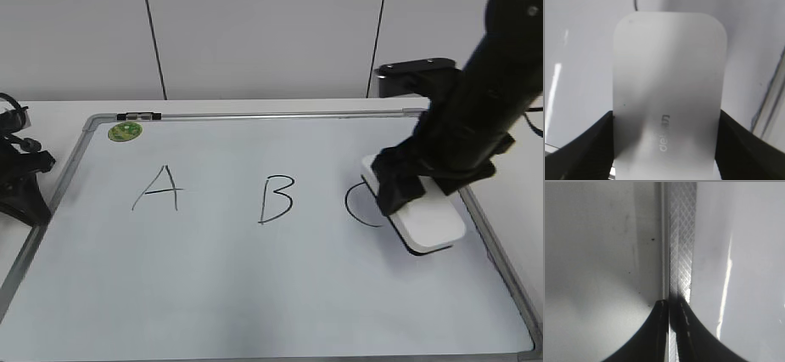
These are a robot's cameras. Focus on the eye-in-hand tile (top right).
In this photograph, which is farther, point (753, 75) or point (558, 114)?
point (558, 114)

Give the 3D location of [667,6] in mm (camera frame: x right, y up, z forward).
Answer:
(2, 87, 211)

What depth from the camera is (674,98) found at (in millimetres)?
100

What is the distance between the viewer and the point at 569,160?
0.221 ft

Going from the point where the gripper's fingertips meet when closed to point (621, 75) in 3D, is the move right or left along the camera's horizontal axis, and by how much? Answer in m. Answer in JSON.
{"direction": "left", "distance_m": 0.023}

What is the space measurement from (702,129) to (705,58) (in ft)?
0.129

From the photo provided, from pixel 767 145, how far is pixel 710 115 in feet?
0.102

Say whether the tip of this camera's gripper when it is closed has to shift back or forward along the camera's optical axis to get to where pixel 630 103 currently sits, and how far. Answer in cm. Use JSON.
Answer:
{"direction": "back", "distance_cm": 1.8}

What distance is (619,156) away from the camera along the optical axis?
10.8 cm

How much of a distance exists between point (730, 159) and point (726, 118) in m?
0.022

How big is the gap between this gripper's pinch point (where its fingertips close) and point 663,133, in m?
0.017

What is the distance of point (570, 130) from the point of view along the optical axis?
0.251 metres

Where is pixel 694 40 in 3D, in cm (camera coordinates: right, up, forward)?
(1.5, 2.2, 9.5)

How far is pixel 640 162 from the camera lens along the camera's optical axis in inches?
4.23

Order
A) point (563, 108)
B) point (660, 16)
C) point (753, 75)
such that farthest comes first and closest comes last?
point (563, 108)
point (753, 75)
point (660, 16)

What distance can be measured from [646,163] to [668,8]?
0.169 meters

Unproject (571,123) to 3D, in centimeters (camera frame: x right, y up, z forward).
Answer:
(-12.7, -5.4, 25.0)

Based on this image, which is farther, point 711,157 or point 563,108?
point 563,108

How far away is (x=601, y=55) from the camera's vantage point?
0.751 feet

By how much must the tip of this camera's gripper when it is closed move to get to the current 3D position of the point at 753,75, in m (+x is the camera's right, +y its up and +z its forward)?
(0.102, 0.034, 0.092)

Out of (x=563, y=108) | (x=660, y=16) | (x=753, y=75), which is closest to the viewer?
(x=660, y=16)

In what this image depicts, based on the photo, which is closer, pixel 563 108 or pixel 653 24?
pixel 653 24

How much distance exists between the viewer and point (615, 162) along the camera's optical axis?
108mm

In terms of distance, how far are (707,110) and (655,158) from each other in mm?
41

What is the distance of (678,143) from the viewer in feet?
0.345

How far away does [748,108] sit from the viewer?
0.720 ft

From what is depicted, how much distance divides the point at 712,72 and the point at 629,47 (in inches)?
1.80
